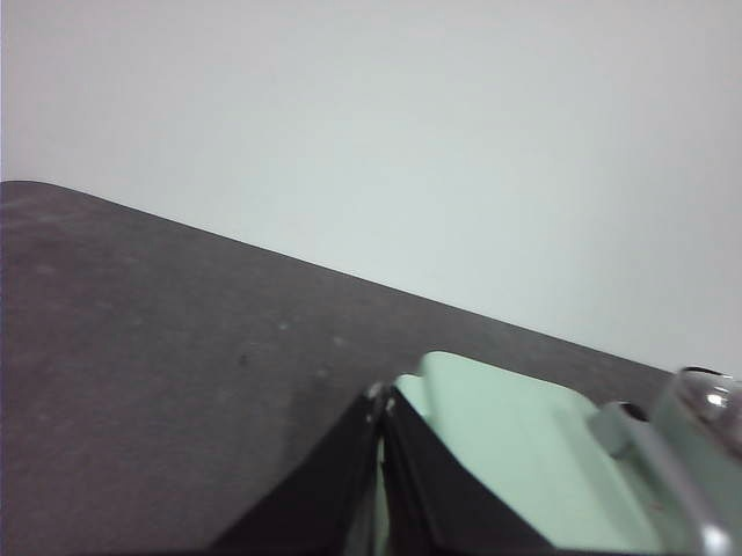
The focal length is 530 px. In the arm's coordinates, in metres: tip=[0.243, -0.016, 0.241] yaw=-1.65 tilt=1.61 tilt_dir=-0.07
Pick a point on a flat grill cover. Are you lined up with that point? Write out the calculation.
Flat grill cover: pixel (510, 445)
Where the gripper would land if lowered straight down: below the image
Gap right in the image ≈ 0.134 m
Gap up in the image ≈ 0.199 m
Image right, in the arm's axes = (cos(yaw), sin(yaw)) = (cos(-1.65), sin(-1.65)) = (-0.079, -0.997)
Image up, in the arm's axes = (-sin(yaw), cos(yaw)) = (0.997, -0.079)
Move = gap right × image right + gap up × image up = 0.134 × (-0.079, -0.997) + 0.199 × (0.997, -0.079) = (0.188, -0.149) m
Goal = tip + move = (0.243, -0.016) + (0.188, -0.149) = (0.431, -0.165) m
Distance to move = √(0.188² + (-0.149)²) = 0.240 m
Lined up (within 0.02 m)? 0.240 ≥ 0.02, so no
